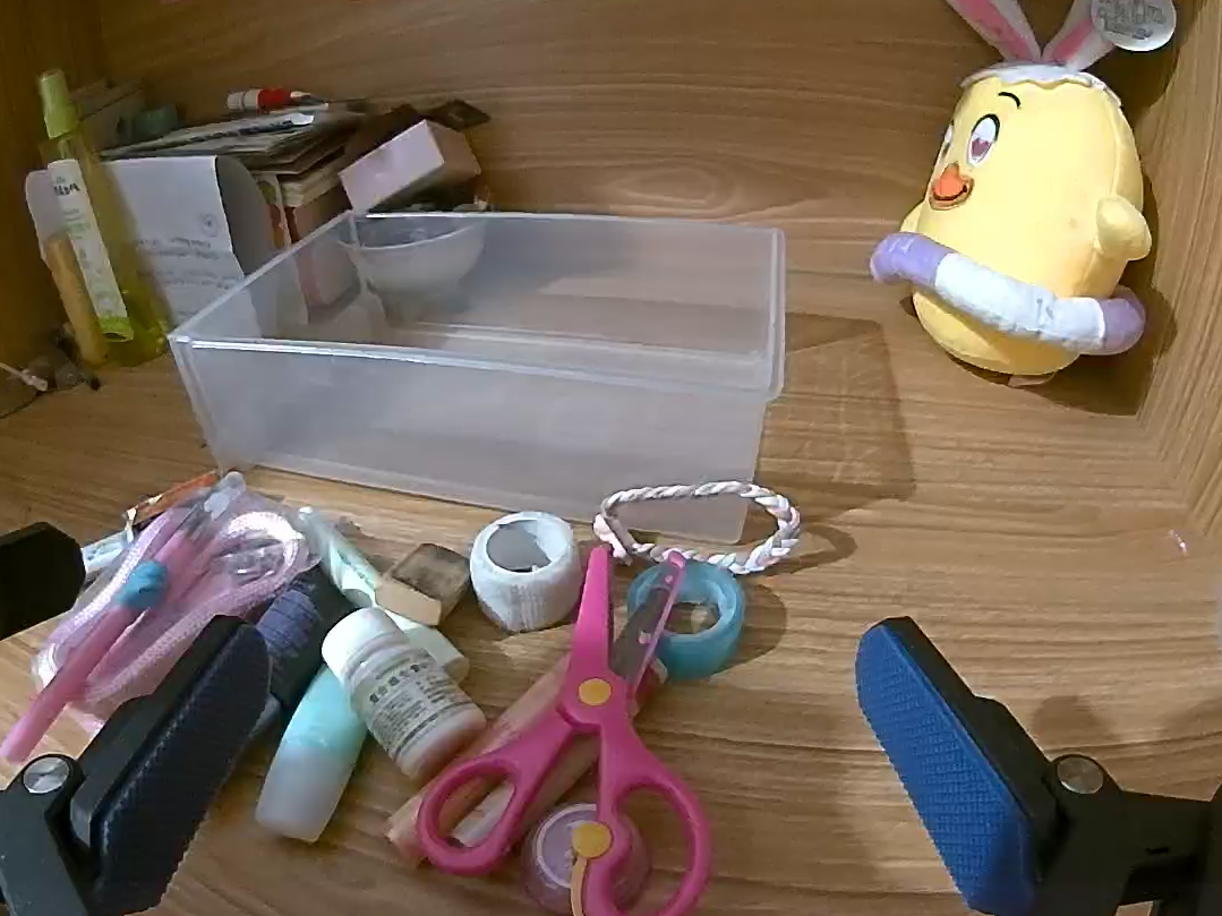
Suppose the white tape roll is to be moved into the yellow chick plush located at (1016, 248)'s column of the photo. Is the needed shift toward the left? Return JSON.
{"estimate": "no"}

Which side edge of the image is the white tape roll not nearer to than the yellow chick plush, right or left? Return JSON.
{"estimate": "right"}

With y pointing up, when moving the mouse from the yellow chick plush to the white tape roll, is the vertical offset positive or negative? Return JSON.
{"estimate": "negative"}

